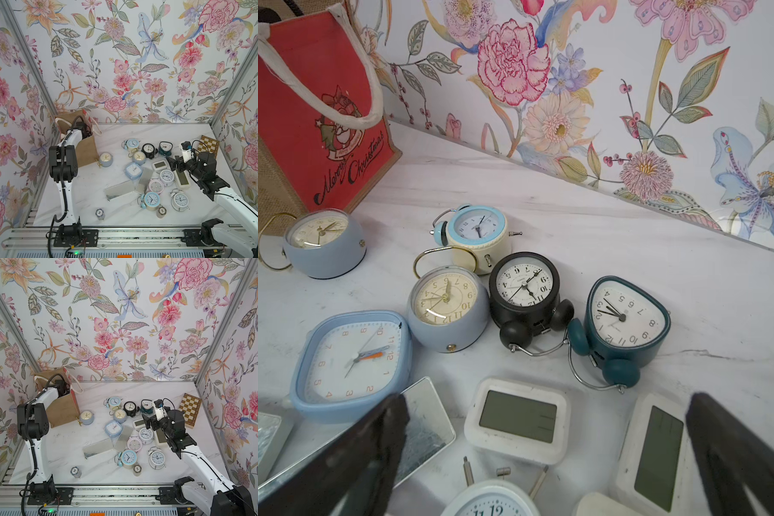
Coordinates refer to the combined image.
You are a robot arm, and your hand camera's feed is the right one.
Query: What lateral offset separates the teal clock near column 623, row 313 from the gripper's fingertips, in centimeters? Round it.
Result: 8 cm right
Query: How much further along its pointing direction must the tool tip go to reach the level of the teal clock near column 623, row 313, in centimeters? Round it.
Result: 18 cm
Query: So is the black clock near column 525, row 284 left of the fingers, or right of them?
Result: left
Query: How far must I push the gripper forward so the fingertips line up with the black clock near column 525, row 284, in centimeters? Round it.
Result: 22 cm
